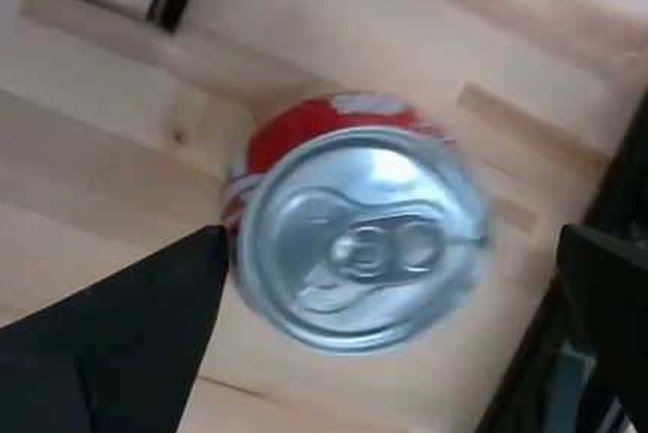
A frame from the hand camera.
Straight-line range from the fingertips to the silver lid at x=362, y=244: 0.01 m.
